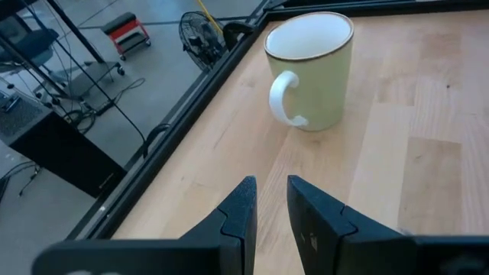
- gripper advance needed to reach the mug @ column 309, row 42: 18.2 cm
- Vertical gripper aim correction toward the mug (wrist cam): Up
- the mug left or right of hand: Right
